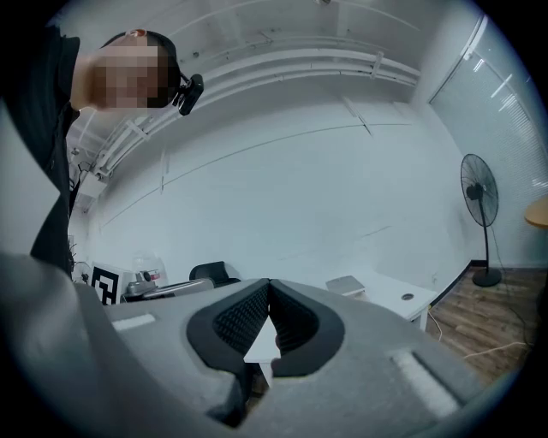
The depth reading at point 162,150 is 1413 mm.
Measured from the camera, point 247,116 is 1270 mm away.
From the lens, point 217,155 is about 1239 mm away.
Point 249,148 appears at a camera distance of 1194 mm.
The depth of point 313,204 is 1036 mm.
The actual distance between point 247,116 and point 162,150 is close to 1330 mm.
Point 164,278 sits 1142 mm from the camera.
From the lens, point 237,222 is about 1105 mm away.
